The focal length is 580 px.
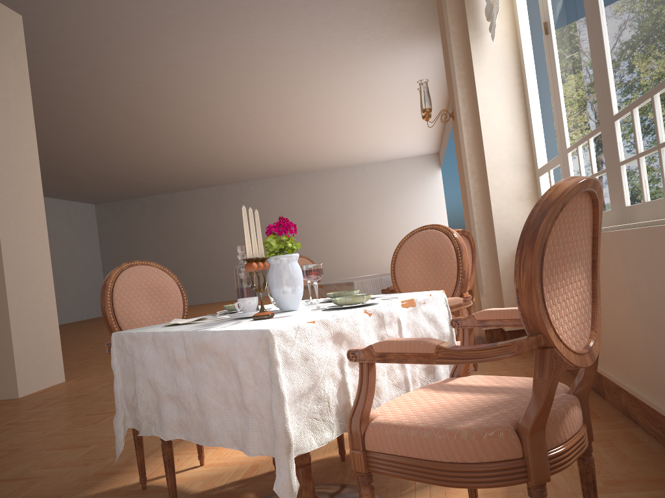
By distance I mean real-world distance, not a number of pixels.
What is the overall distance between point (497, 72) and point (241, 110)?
7.58m

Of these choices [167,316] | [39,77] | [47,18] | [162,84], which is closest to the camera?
[167,316]

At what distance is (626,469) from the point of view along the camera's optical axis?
1936 mm

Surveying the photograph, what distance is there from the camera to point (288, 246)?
180 centimetres

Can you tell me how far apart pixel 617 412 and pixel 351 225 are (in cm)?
1682

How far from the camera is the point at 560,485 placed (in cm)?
187

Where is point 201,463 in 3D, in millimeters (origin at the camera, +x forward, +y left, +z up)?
(2524, 574, -910)

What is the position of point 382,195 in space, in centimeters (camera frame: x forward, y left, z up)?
(1909, -167, 201)

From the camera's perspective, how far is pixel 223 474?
2376mm

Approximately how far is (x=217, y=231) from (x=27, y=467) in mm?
17399

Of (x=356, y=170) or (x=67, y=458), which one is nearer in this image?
(x=67, y=458)

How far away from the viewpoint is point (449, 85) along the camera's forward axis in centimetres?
500

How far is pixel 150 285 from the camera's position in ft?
8.16

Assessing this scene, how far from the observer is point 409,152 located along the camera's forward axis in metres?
18.0

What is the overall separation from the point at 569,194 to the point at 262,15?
6.83 metres

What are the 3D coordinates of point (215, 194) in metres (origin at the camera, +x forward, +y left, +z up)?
(19.96, 4.06, 2.12)

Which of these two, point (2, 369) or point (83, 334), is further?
point (83, 334)

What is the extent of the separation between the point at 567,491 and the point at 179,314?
1.67 meters

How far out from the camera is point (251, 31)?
7.61 m

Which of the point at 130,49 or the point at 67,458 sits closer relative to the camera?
the point at 67,458

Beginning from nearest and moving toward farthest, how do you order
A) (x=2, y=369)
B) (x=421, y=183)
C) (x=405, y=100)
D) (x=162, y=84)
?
(x=2, y=369) → (x=162, y=84) → (x=405, y=100) → (x=421, y=183)

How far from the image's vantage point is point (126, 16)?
22.2 ft

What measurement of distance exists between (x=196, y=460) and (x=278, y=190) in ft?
56.9
